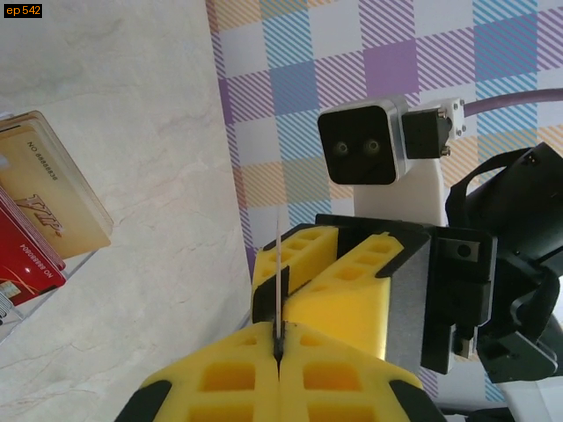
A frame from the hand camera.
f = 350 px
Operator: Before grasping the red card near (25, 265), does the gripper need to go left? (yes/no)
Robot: Yes
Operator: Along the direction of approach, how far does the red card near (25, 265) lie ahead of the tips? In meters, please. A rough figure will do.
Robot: Roughly 0.10 m ahead of the tips.
